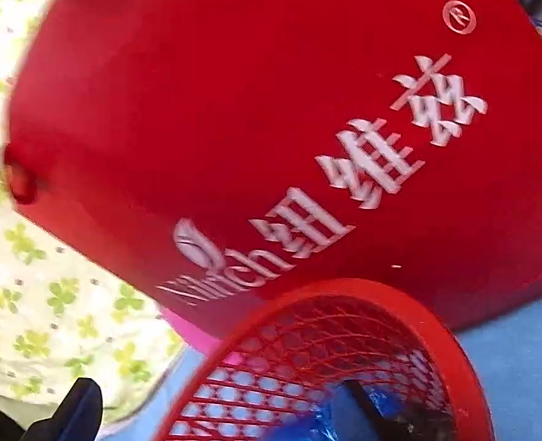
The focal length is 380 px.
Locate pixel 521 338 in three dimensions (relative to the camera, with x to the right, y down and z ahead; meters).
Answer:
(0.180, 0.072, 0.215)

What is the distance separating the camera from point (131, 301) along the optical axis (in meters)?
0.959

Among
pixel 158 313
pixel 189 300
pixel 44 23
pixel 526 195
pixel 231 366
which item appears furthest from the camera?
pixel 158 313

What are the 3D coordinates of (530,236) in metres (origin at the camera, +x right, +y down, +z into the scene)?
(0.149, 0.002, 0.179)

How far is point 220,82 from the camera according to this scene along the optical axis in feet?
0.473

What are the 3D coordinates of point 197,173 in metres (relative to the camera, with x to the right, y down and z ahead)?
(-0.033, -0.022, 0.171)

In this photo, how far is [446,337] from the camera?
0.393 feet

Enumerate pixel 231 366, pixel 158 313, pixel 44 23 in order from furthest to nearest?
pixel 158 313 > pixel 231 366 > pixel 44 23

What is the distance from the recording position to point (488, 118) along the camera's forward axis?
146 mm

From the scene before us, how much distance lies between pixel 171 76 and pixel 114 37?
0.094 ft

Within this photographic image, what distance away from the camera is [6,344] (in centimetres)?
93.9

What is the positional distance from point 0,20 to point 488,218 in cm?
113.2

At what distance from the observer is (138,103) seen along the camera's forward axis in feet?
0.489

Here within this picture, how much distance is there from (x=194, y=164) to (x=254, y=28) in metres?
0.067

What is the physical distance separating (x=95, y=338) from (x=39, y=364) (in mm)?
219

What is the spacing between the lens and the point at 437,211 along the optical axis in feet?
0.573

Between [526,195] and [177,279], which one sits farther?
[177,279]

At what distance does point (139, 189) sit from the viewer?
18.0cm

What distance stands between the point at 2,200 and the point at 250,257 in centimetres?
108.0

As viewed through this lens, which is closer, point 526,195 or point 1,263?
point 526,195

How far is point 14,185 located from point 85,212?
0.153 feet

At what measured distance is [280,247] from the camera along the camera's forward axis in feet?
0.647

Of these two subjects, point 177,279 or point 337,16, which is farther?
point 177,279
